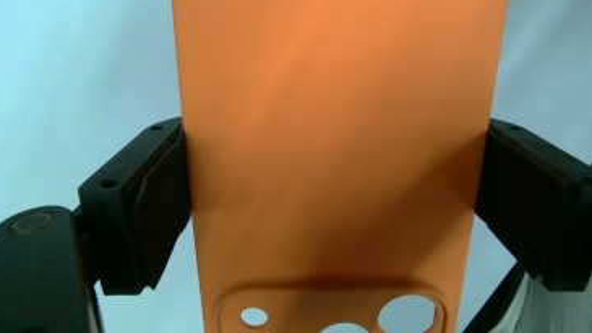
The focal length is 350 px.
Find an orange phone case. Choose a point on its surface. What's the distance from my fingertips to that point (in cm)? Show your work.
Where the fingertips would meet: pixel (341, 144), depth ≈ 11.2 cm
Orange phone case: pixel (339, 34), depth ≈ 7.5 cm
Ahead = object depth - fingertip depth = 7.5 - 11.2 = -3.7 cm
Right of the fingertips ≈ -0.3 cm
Down from the fingertips ≈ -2.4 cm
Total distance = √(ahead² + right² + down²) = √((-3.7)² + (-0.3)² + (-2.4)²) = 4.4 cm
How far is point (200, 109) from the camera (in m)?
0.080
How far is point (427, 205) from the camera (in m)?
0.087
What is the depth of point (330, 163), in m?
0.083
